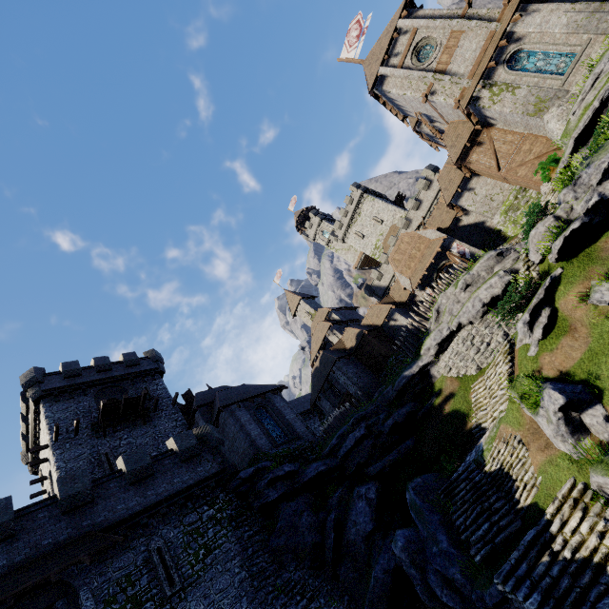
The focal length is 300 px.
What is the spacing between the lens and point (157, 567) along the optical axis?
14.8 metres

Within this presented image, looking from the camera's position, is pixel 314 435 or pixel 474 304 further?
pixel 314 435

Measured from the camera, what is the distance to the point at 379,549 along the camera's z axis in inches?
632

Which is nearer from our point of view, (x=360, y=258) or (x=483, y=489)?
(x=483, y=489)

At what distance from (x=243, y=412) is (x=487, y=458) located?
17425 mm

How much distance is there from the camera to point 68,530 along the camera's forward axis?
14.6 m

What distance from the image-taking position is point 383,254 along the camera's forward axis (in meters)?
49.4

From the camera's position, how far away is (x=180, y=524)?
55.2ft

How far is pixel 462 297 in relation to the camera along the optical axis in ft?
70.1

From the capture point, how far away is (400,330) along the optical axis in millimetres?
33062

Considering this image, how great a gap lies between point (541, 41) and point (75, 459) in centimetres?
4284

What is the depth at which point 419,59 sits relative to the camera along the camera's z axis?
2467cm

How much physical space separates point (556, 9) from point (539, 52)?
215cm

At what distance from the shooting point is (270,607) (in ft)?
49.3

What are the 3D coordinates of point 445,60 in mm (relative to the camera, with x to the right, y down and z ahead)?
(10681, -18448, 23016)

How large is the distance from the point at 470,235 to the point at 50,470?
41.5m

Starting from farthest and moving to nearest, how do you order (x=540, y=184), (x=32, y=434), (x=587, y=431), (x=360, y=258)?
(x=360, y=258)
(x=32, y=434)
(x=540, y=184)
(x=587, y=431)

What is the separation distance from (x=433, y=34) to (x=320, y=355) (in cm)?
3017

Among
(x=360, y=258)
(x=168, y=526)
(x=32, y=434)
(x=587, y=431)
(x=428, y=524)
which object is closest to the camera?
(x=587, y=431)

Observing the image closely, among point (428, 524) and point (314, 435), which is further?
point (314, 435)

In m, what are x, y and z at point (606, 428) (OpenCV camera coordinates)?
(9.24, 3.80, 9.31)

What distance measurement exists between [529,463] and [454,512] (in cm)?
406

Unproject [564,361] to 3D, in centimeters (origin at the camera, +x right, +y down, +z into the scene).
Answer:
(1008, 219, 1180)
